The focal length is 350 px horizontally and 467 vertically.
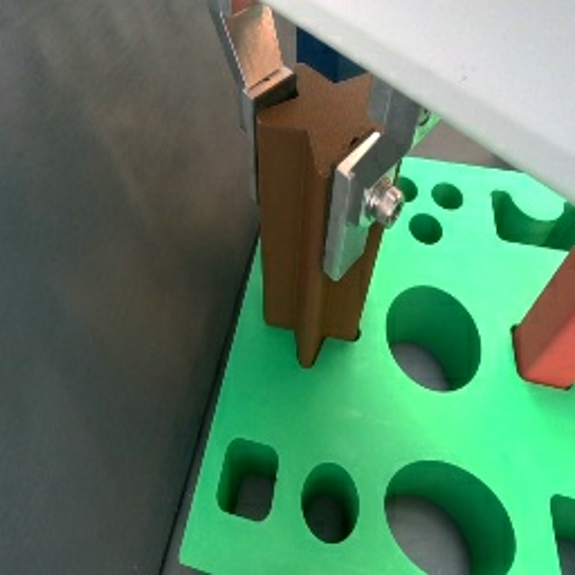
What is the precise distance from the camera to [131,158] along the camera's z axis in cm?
22.9

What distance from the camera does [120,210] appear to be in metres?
0.216

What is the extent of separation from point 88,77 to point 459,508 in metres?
0.289

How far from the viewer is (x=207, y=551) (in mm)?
156

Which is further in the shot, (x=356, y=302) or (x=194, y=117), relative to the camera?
(x=194, y=117)

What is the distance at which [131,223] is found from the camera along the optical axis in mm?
220

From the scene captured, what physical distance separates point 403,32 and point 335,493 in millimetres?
180

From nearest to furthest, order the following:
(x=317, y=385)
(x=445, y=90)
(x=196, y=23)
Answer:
(x=445, y=90) → (x=317, y=385) → (x=196, y=23)

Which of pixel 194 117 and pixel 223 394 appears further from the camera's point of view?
pixel 194 117

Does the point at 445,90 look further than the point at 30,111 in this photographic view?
No

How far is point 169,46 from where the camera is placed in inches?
10.70

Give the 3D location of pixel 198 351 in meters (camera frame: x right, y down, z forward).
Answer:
(-0.055, 0.031, 0.237)

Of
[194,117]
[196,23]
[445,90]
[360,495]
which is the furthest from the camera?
[196,23]

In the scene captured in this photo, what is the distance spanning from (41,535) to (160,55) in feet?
0.793

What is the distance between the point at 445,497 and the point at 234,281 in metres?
0.175

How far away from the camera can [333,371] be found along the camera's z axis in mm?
193

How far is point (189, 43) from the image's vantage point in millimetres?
288

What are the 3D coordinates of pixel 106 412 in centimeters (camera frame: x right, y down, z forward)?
(-9.4, 4.9, 18.8)

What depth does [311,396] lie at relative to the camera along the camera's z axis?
18.7 cm

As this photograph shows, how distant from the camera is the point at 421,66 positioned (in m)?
0.067

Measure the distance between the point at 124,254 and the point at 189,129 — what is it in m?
0.099

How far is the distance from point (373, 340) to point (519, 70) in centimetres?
15.0

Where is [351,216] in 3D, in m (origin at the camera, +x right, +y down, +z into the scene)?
(0.023, -0.018, 0.116)
